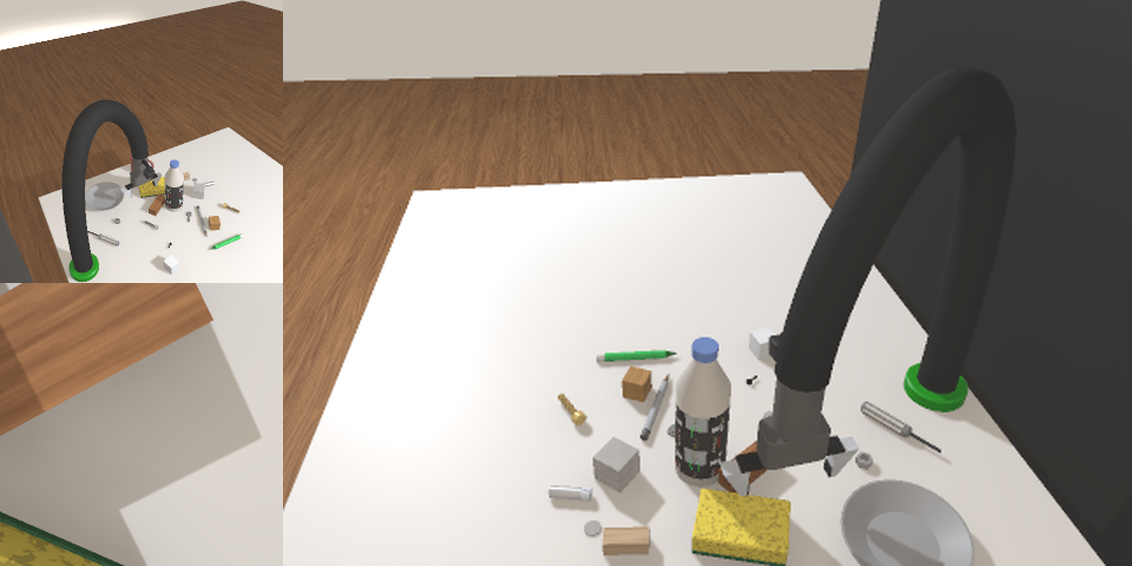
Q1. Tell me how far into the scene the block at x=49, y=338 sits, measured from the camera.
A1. About 15.4 centimeters.

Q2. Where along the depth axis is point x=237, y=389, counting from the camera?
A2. About 17.9 centimeters from the camera.

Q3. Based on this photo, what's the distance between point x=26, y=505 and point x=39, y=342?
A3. Close to 5.8 centimeters.

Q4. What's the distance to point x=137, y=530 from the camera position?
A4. About 18.8 centimeters.

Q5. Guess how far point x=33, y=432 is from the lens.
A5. Close to 18.5 centimeters.

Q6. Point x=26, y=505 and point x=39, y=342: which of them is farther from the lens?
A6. Point x=26, y=505 is deeper.

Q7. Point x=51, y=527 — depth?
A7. It's roughly 18.9 centimeters from the lens.

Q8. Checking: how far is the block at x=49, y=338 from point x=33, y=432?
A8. Around 4.0 centimeters, point to point.

